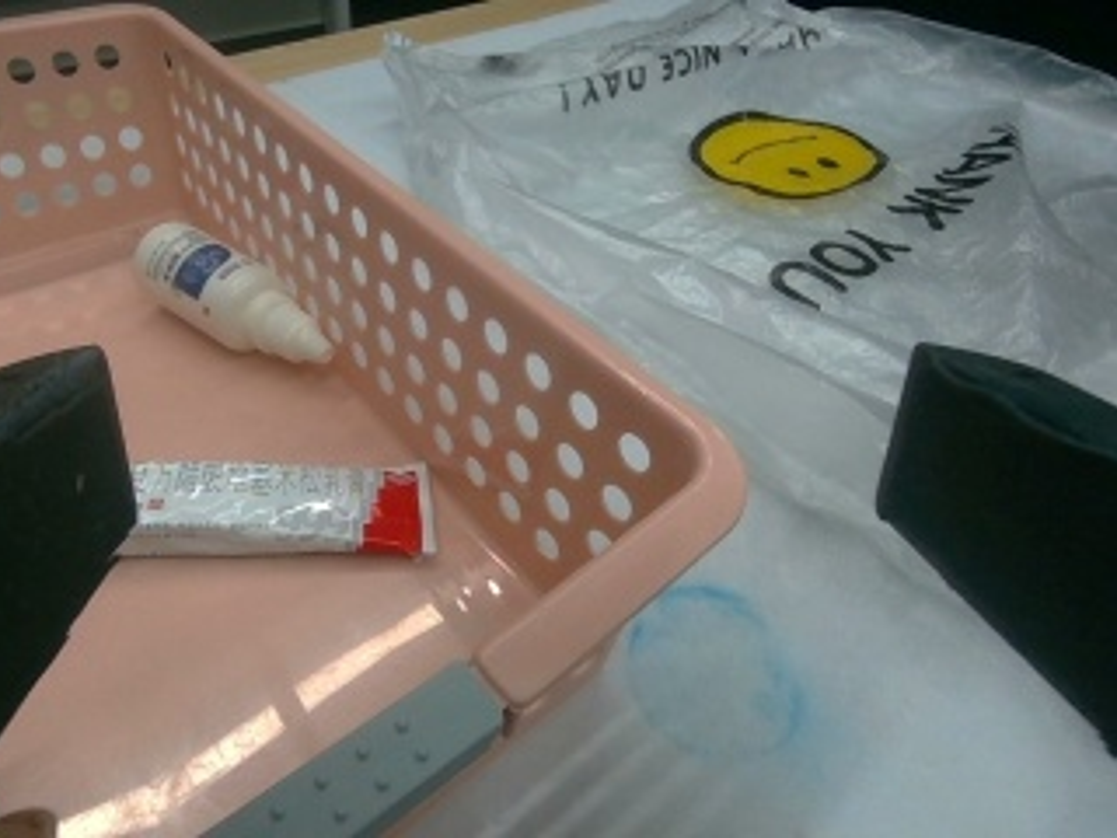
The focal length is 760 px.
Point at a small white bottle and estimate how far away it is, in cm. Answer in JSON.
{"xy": [207, 284], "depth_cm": 25.3}
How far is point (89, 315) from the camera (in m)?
0.280
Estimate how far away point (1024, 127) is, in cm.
41.8
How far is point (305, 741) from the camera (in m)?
0.175
